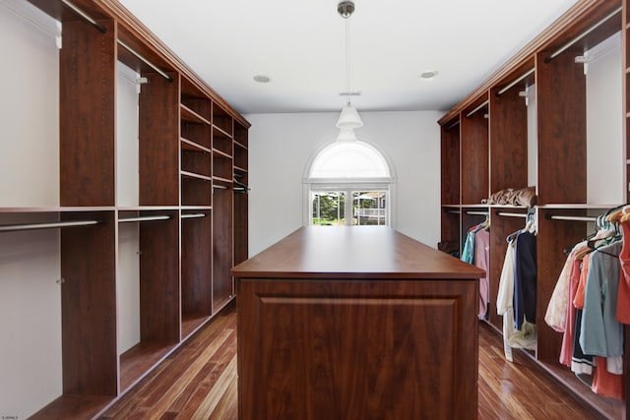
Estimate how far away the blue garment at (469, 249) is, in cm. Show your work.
Edges: (471, 231), (469, 263)
Actual size: about 36.4 cm
Size in the image = sqrt((471 - 469)^2 + (263 - 231)^2) = 32 px
Focal length: about 320 px
Depth = focal length * actual size / size in the image = 320 * 36.4 / 32 = 364.0 cm
